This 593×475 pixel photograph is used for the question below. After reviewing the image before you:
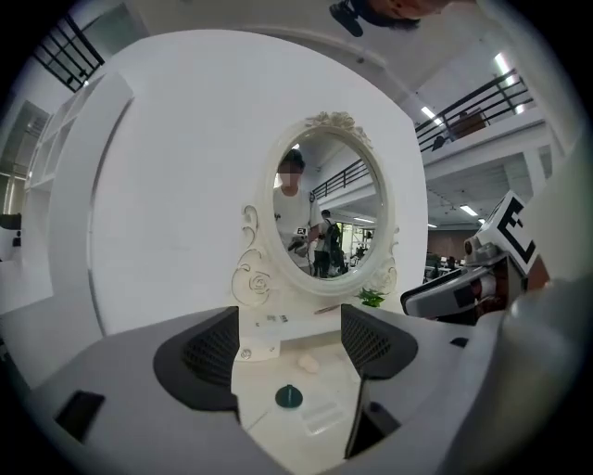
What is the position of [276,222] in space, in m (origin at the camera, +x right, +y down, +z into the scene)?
(-0.054, -0.047, 0.428)

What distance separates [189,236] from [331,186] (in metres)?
0.516

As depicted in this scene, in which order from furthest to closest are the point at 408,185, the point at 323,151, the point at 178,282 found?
the point at 408,185 → the point at 323,151 → the point at 178,282

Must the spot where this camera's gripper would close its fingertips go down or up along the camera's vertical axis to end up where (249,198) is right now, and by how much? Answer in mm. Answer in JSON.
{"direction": "up", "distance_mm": 166}

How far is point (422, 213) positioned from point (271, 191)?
2.769 feet

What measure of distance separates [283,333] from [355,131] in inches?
28.85

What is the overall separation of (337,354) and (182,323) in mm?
443

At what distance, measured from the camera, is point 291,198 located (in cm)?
45.8

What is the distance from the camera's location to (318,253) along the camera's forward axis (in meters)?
0.488

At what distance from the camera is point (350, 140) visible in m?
0.479

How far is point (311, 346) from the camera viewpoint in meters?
0.359

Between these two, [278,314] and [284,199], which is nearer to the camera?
[278,314]

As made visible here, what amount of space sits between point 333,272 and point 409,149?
0.853 metres

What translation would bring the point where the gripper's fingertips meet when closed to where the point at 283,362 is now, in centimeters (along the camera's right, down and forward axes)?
(-3.4, 27.1, 18.1)

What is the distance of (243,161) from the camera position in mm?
390

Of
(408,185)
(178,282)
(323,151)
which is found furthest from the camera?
(408,185)

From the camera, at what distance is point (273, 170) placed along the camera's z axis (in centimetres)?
39.7

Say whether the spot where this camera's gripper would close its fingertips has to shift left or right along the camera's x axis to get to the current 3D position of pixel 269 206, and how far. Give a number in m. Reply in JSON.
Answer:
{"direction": "left", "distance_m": 0.081}

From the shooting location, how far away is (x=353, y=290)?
0.465m

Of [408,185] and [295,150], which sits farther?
[408,185]

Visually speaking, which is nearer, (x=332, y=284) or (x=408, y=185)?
(x=332, y=284)

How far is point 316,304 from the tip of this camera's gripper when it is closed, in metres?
0.384

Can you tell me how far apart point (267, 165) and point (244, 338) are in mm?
468

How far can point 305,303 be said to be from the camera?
43.6 cm

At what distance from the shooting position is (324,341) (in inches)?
14.94

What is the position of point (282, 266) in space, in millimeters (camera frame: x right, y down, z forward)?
(-35, 87, 409)

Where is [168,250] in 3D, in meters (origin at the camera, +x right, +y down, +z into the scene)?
(-0.395, 0.043, 0.351)
